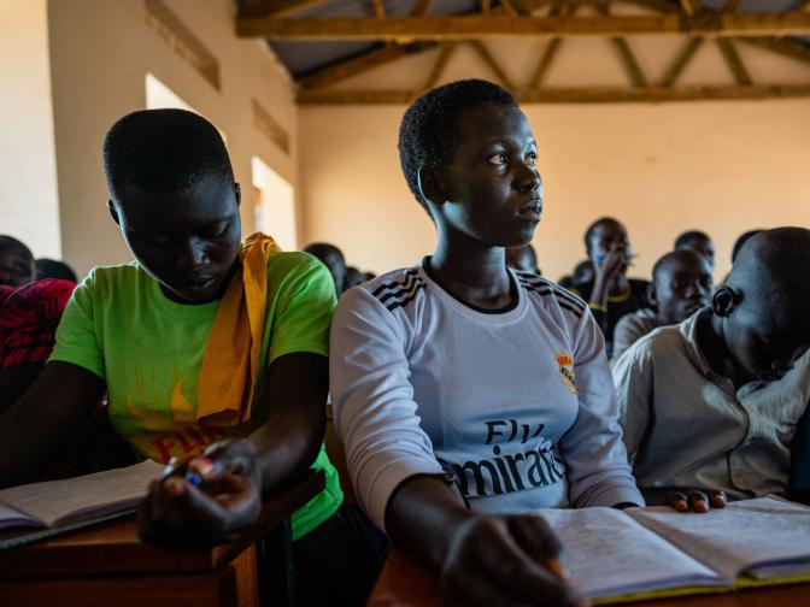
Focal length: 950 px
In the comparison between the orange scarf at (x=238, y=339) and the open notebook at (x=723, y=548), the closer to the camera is the open notebook.
